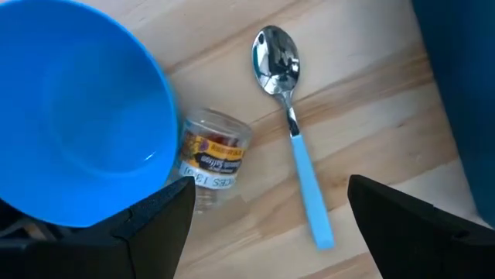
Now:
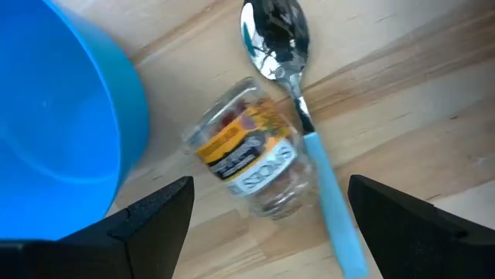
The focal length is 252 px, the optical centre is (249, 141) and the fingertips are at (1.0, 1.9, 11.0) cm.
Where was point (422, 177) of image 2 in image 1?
[379, 168]
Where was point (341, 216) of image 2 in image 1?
[316, 200]
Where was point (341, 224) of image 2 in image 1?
[316, 207]
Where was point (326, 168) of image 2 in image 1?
[306, 162]
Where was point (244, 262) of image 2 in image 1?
[244, 240]
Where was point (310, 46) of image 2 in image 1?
[300, 71]
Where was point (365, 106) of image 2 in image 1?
[338, 115]
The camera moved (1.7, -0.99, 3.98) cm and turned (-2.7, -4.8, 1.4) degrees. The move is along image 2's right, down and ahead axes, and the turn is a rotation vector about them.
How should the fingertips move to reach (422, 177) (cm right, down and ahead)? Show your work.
Match in image 1: (379, 168)
Lens distortion: small
With the camera's turn undone = (379, 168) rotated by (2.7, 4.8, -1.4) degrees = (407, 153)
Shift in y = 153 - 177 = -24 px
Pixels from centre = 153 - 141 = 12 px
Depth = (focal length * move down - pixels from centre * move ahead) / shift = (252 * (-0.99) - 12 * 3.98) / (-24) = (-249.48 - 47.76) / (-24) = -297.24 / (-24) = 12.4 cm
Right of the camera = (x - centre x) * depth / focal length = (422 - 249) * 12.4 / 252 = 8.5 cm
Down from the camera = (y - centre y) * depth / focal length = (177 - 141) * 12.4 / 252 = 1.8 cm
From the fingertips = (right, down, depth) - fingertips = (8.5, 1.8, 12.4) - (1.0, 1.9, 11.0) = (7.5, -0.1, 1.4) cm
Would the fingertips close on that exact spot? no
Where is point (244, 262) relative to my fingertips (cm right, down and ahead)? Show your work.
Match in image 1: (244, 240)
Lens distortion: small
With the camera's turn undone = (244, 240) rotated by (2.7, 4.8, -1.4) degrees = (267, 227)
Shift in y = 227 - 262 = -35 px
Pixels from centre = 227 - 141 = 86 px
Depth = (focal length * move down - pixels from centre * move ahead) / shift = (252 * (-0.99) - 86 * 3.98) / (-35) = (-249.48 - 342.28) / (-35) = -591.76 / (-35) = 16.9 cm
Right of the camera = (x - centre x) * depth / focal length = (244 - 249) * 16.9 / 252 = -0.3 cm
Down from the camera = (y - centre y) * depth / focal length = (262 - 141) * 16.9 / 252 = 8.1 cm
From the fingertips = (right, down, depth) - fingertips = (-0.3, 8.1, 16.9) - (1.0, 1.9, 11.0) = (-1.3, 6.2, 5.9) cm
Would the fingertips close on that exact spot? no
